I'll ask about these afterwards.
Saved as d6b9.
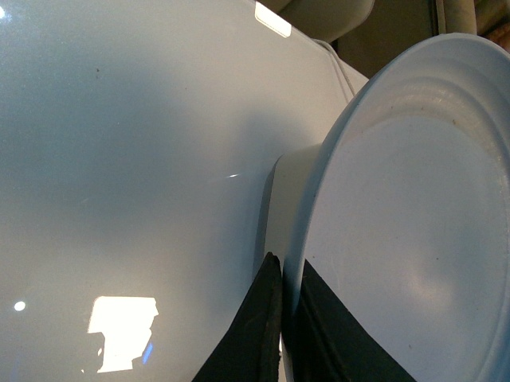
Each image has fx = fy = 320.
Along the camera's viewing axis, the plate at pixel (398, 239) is 139 mm out.
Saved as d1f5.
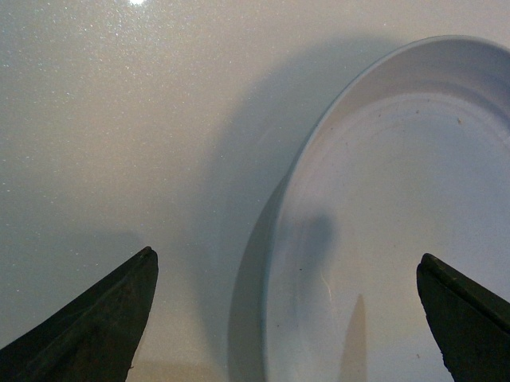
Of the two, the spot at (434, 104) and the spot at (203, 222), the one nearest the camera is the spot at (203, 222).
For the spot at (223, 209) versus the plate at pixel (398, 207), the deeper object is the plate at pixel (398, 207).
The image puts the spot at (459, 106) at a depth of 152 mm.
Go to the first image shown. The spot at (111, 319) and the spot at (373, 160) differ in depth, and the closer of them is the spot at (373, 160).
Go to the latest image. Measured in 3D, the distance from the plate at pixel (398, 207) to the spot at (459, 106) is 61 mm.
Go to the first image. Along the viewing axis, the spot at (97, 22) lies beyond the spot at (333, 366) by 302 mm.
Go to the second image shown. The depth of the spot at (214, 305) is 115 mm.
